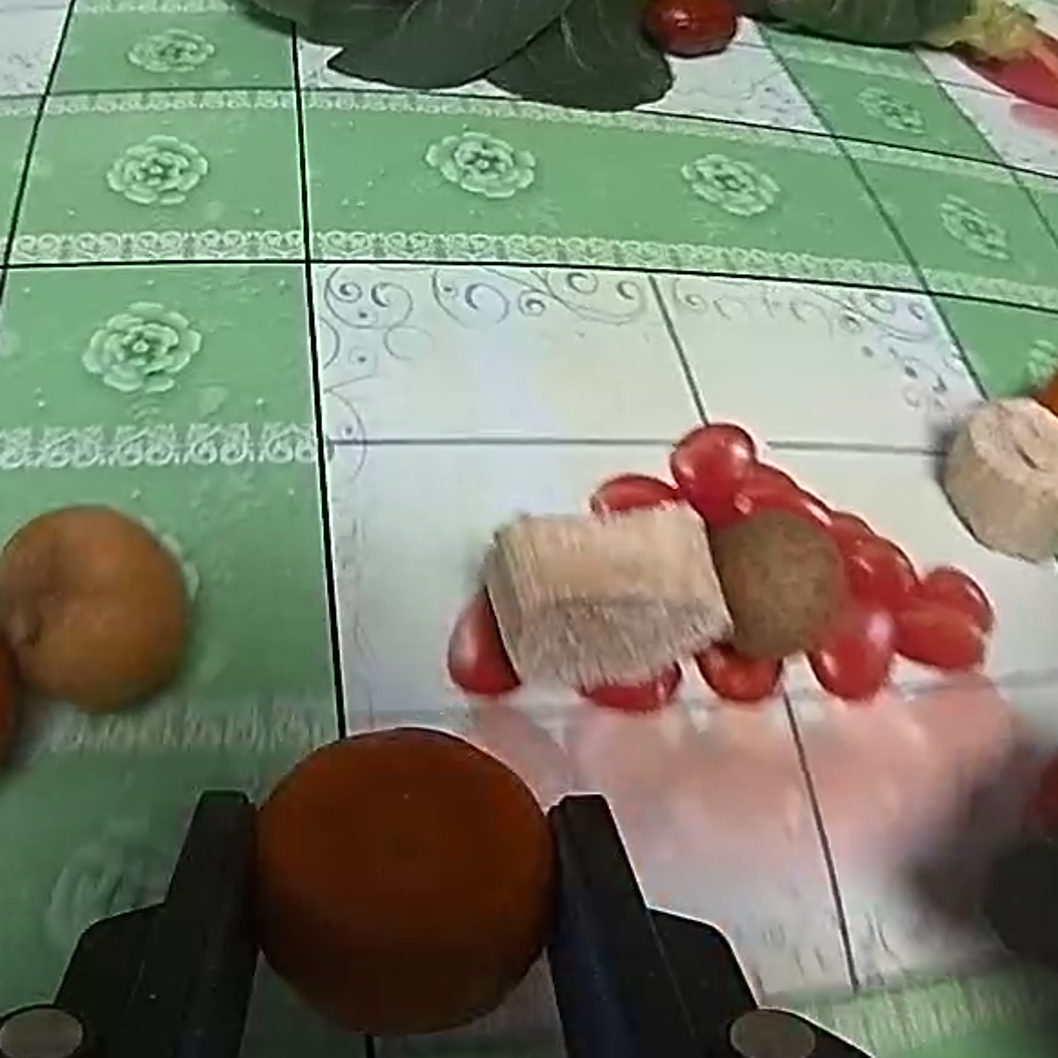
Input: How much jaw opening does the brown fruit at column 93, row 602 require, in mm?
Output: approximately 24 mm
Input: Looking at this photo, what's the depth of the brown fruit at column 93, row 602, in mm?
Output: approximately 137 mm
